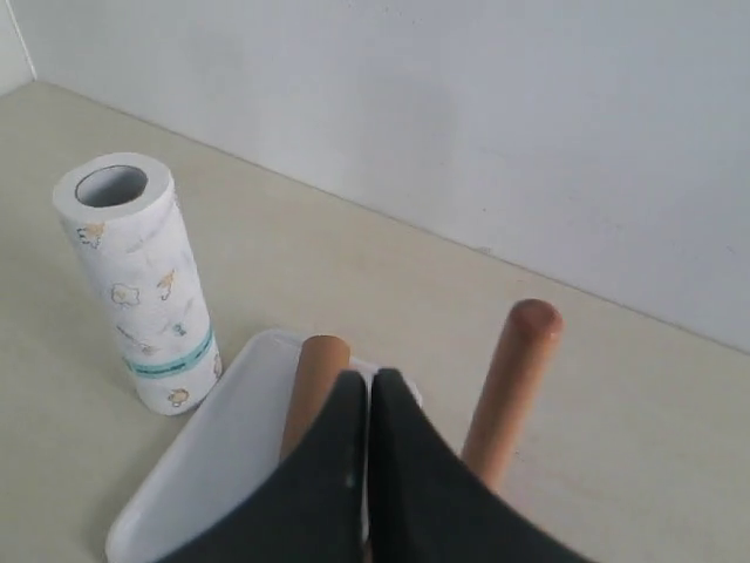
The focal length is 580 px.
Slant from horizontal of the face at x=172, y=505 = 2°
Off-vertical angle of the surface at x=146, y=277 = 0°
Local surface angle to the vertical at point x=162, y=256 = 0°
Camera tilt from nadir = 43°
